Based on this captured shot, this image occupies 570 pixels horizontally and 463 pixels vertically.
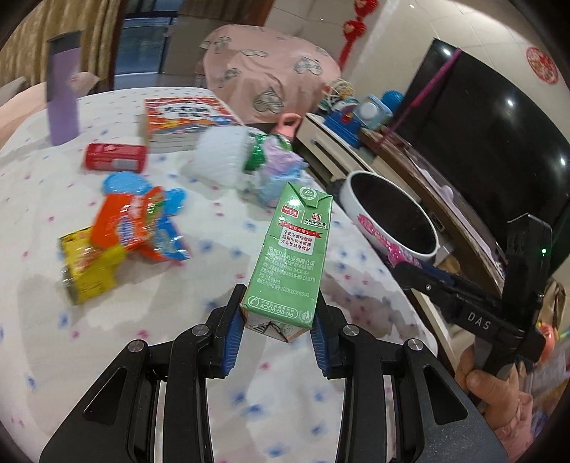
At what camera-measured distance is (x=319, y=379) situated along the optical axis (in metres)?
0.149

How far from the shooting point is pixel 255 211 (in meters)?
0.255

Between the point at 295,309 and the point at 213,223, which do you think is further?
the point at 213,223

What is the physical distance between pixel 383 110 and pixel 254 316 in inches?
54.37

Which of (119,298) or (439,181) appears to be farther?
(439,181)

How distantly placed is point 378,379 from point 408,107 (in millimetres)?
1166

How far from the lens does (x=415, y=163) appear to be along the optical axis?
0.949m

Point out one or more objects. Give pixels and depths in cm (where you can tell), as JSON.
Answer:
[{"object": "bin", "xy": [356, 185]}, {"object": "purple tumbler", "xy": [61, 89]}, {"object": "book", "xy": [185, 117], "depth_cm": 30.7}, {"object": "red can", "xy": [115, 158], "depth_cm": 20.7}, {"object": "spotted tablecloth", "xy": [160, 320], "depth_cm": 14.2}, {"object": "TV", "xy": [481, 142]}]

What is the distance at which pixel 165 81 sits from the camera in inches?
84.16

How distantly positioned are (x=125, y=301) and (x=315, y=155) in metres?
1.355

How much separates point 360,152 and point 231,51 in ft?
4.037

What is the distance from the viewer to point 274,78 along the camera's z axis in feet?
3.902

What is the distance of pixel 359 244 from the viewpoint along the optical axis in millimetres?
271

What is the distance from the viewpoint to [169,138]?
262mm

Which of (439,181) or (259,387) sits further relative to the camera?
(439,181)

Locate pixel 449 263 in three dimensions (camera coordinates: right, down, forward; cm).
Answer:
(77.2, 13.2, 73.6)

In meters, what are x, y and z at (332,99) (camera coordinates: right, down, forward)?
(0.398, -0.917, 1.263)

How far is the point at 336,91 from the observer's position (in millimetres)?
1223
